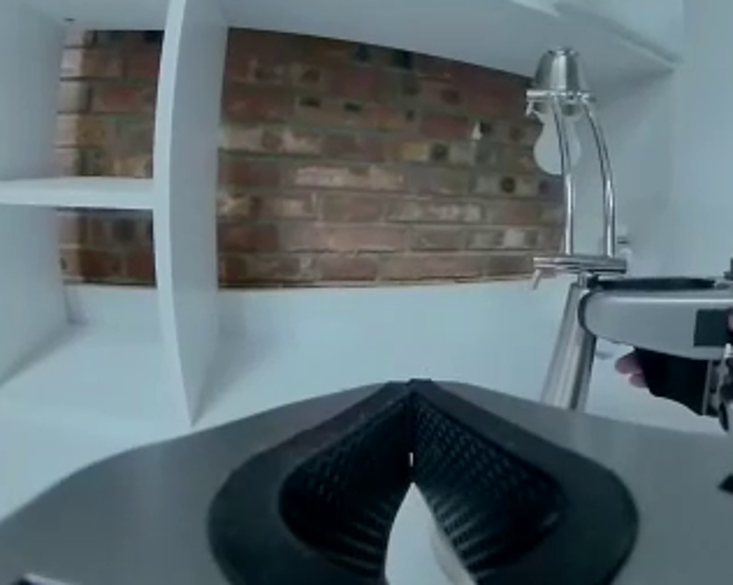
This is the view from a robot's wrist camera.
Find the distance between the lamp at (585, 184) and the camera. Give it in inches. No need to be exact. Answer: 24 inches
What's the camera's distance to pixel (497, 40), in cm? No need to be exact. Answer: 40 centimetres
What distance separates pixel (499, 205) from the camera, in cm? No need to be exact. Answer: 70 centimetres
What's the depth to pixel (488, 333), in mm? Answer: 679 millimetres
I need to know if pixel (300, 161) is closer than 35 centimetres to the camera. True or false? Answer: False
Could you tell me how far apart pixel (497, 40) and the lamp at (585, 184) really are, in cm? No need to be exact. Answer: 37 centimetres
